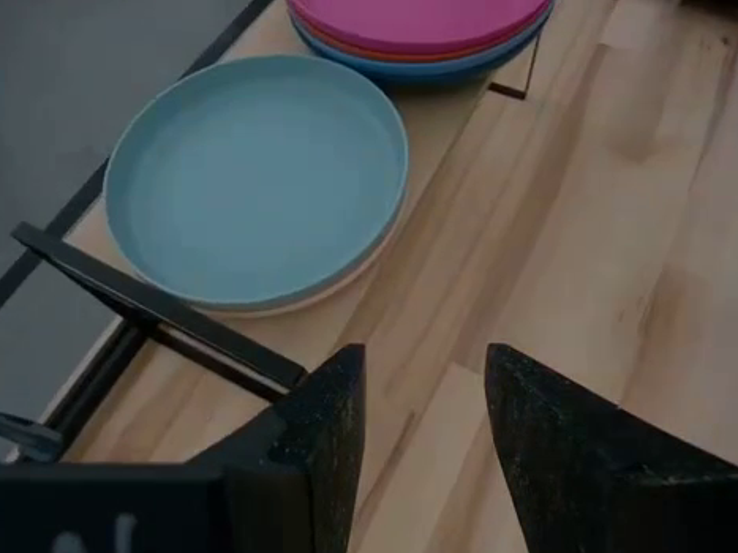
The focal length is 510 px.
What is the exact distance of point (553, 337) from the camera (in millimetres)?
436

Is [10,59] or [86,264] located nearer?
[86,264]

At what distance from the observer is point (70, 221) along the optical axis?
67.36 inches

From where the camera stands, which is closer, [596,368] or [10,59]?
[596,368]

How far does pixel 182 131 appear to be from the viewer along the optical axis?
345 millimetres

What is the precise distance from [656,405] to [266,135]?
1.199 feet

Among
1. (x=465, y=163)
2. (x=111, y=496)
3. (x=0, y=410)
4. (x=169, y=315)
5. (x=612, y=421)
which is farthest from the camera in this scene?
(x=0, y=410)

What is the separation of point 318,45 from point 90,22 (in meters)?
2.325

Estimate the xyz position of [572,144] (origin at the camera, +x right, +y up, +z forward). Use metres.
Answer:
(0.212, 0.137, 0.526)

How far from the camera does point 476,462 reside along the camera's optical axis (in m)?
0.397

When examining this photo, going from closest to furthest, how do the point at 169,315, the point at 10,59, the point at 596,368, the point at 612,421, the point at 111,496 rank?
the point at 111,496, the point at 612,421, the point at 169,315, the point at 596,368, the point at 10,59

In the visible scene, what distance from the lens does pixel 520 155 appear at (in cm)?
52.6

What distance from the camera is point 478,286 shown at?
46.5 centimetres

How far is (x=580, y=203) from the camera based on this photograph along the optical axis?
493mm

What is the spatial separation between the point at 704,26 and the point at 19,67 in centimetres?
239.2

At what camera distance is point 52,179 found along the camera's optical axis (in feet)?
5.904

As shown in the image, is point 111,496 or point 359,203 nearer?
point 111,496

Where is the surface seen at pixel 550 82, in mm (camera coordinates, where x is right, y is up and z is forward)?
(204, 217, 567)

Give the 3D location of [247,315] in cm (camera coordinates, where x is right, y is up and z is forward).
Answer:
(-6.7, -2.2, 28.7)

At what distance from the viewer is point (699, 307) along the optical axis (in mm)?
434

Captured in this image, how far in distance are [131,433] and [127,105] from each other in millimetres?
1818

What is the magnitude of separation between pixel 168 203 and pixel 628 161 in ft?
1.432

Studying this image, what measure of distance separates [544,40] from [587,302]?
0.339 metres
